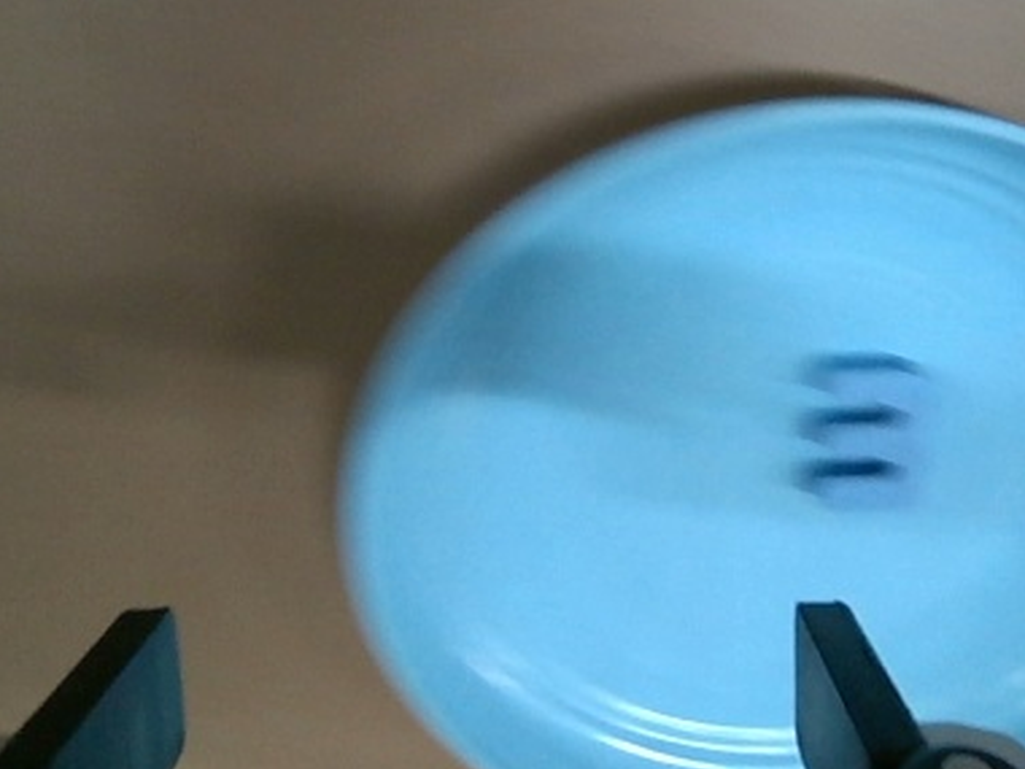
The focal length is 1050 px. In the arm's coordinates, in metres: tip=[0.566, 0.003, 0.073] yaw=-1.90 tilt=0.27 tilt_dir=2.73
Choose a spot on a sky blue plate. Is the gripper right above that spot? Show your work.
Sky blue plate: at (581, 451)
Going straight down, the gripper lands at: (512, 395)
Error right in the picture ≈ 0.015 m
Error up in the picture ≈ -0.016 m
Picture right, in the arm's axes = (cos(yaw), sin(yaw)) = (cos(-1.90), sin(-1.90)) = (-0.323, -0.946)
Picture up, in the arm's axes = (-sin(yaw), cos(yaw)) = (0.946, -0.323)
Move = error right · picture right + error up · picture up = 0.015 · (-0.323, -0.946) + (-0.016) · (0.946, -0.323) = (-0.020, -0.009) m
Goal = tip + move = (0.566, 0.003) + (-0.020, -0.009) = (0.546, -0.006) m
Length of the move = √((-0.020)² + (-0.009)²) = 0.022 m
Lined up (within 0.02 m)? 0.022 ≥ 0.02, so no
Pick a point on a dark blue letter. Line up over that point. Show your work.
Dark blue letter: at (859, 419)
Going straight down, the gripper lands at: (512, 395)
Error right in the picture ≈ 0.077 m
Error up in the picture ≈ -0.009 m
Picture right, in the arm's axes = (cos(yaw), sin(yaw)) = (cos(-1.90), sin(-1.90)) = (-0.323, -0.946)
Picture up, in the arm's axes = (-sin(yaw), cos(yaw)) = (0.946, -0.323)
Move = error right · picture right + error up · picture up = 0.077 · (-0.323, -0.946) + (-0.009) · (0.946, -0.323) = (-0.033, -0.070) m
Goal = tip + move = (0.566, 0.003) + (-0.033, -0.070) = (0.533, -0.067) m
Length of the move = √((-0.033)² + (-0.070)²) = 0.077 m
Lined up before the move (within 0.02 m)? 0.077 ≥ 0.02, so no
